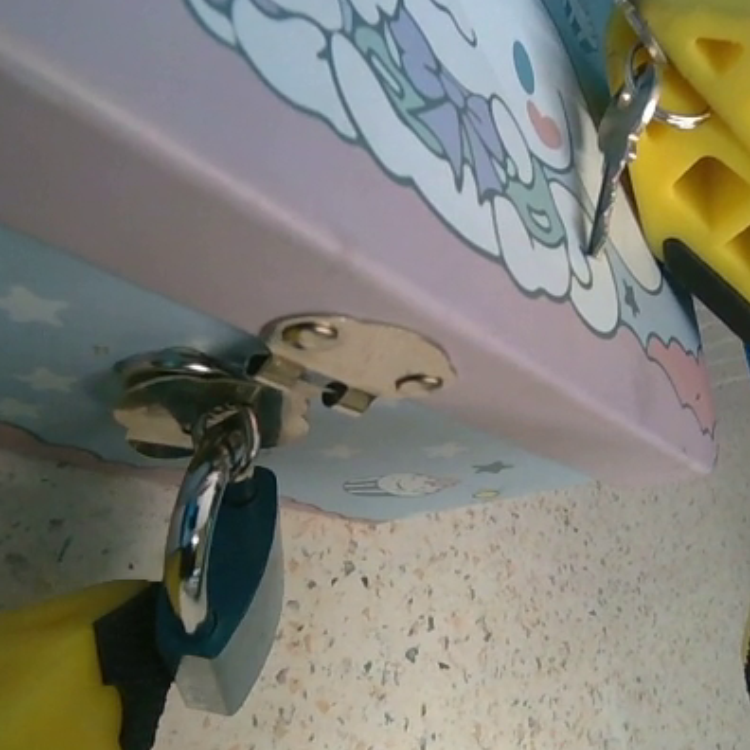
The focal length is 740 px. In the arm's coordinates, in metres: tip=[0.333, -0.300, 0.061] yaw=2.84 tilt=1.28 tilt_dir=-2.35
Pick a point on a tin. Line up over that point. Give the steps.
Tin: at (404, 88)
Where the gripper would land: (192, 654)
Offset right in the image ≈ -0.044 m (measured parallel to the ground, though from here the point appears right of the landing spot)
Offset up in the image ≈ 0.039 m
Image right, in the arm's axes = (cos(yaw), sin(yaw)) = (cos(2.84), sin(2.84)) = (-0.955, 0.297)
Image up, in the arm's axes = (-sin(yaw), cos(yaw)) = (-0.297, -0.955)
Move = offset right × image right + offset up × image up = -0.044 × (-0.955, 0.297) + 0.039 × (-0.297, -0.955) = (0.030, -0.050) m
Target = tip + move = (0.333, -0.300) + (0.030, -0.050) = (0.363, -0.350) m
Length of the move = √(0.030² + (-0.050)²) = 0.058 m
Already lined up (within 0.02 m)? 0.058 ≥ 0.02, so no
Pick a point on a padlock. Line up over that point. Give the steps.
Padlock: at (228, 589)
Where the gripper would land: (192, 654)
Offset right in the image ≈ -0.024 m (measured parallel to the ground, though from here the point appears right of the landing spot)
Offset up in the image ≈ 0.001 m
Image right, in the arm's axes = (cos(yaw), sin(yaw)) = (cos(2.84), sin(2.84)) = (-0.955, 0.297)
Image up, in the arm's axes = (-sin(yaw), cos(yaw)) = (-0.297, -0.955)
Move = offset right × image right + offset up × image up = -0.024 × (-0.955, 0.297) + 0.001 × (-0.297, -0.955) = (0.023, -0.008) m
Target = tip + move = (0.333, -0.300) + (0.023, -0.008) = (0.356, -0.308) m
Length of the move = √(0.023² + (-0.008)²) = 0.024 m
Already lined up (within 0.02 m)? 0.024 ≥ 0.02, so no
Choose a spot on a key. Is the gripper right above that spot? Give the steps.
Key: at (620, 135)
Where the gripper would land: (192, 654)
Offset right in the image ≈ -0.006 m (measured parallel to the ground, though from here the point appears right of the landing spot)
Offset up in the image ≈ 0.062 m
Image right, in the arm's axes = (cos(yaw), sin(yaw)) = (cos(2.84), sin(2.84)) = (-0.955, 0.297)
Image up, in the arm's axes = (-sin(yaw), cos(yaw)) = (-0.297, -0.955)
Move = offset right × image right + offset up × image up = -0.006 × (-0.955, 0.297) + 0.062 × (-0.297, -0.955) = (-0.013, -0.061) m
Target = tip + move = (0.333, -0.300) + (-0.013, -0.061) = (0.320, -0.361) m
Length of the move = √((-0.013)² + (-0.061)²) = 0.062 m
Lined up (within 0.02 m)? 0.062 ≥ 0.02, so no
